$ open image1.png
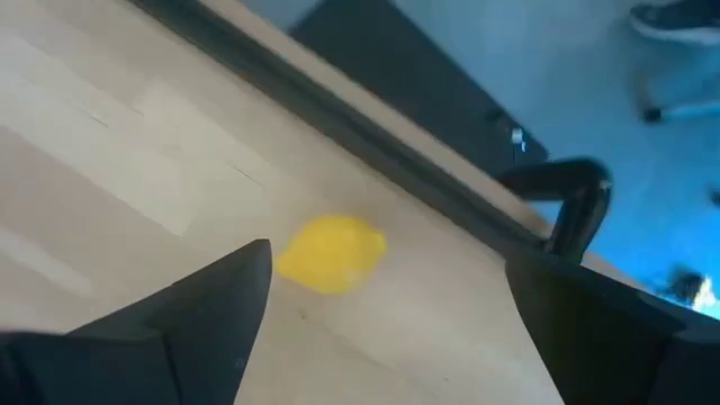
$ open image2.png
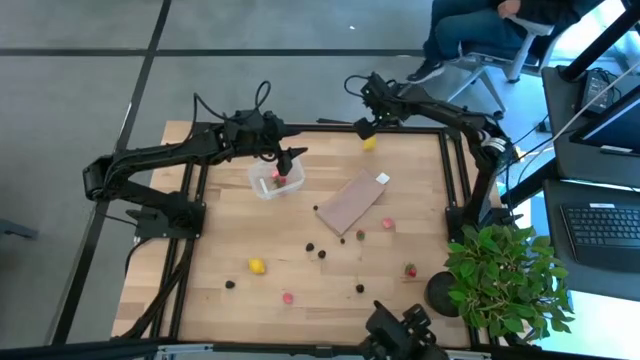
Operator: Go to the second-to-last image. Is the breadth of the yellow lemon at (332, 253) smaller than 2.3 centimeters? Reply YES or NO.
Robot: NO
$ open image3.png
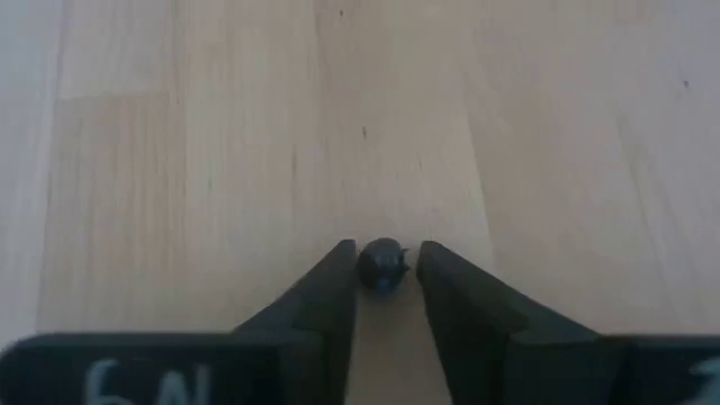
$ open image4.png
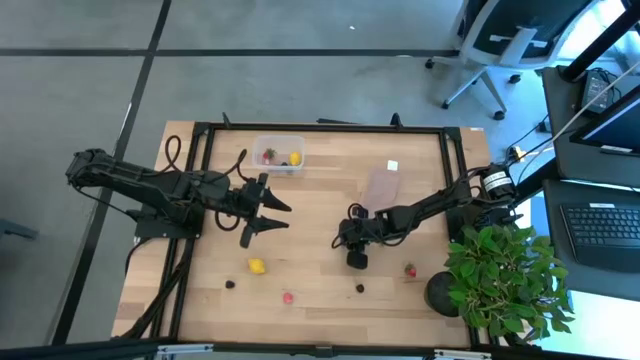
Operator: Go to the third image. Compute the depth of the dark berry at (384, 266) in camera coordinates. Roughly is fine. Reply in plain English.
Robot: The distance from the camera to the dark berry at (384, 266) comes out to 10 centimeters.
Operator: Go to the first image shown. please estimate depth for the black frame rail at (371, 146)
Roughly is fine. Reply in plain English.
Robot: The distance between the lens and the black frame rail at (371, 146) is 22 centimeters.
